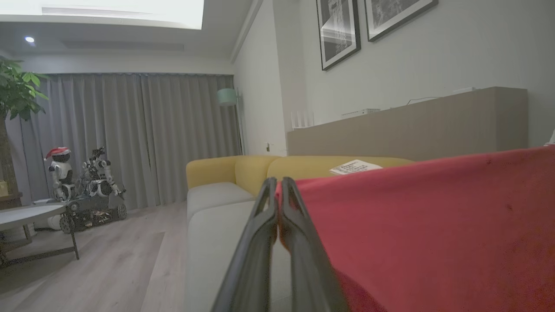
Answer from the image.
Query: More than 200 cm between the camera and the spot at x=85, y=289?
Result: No
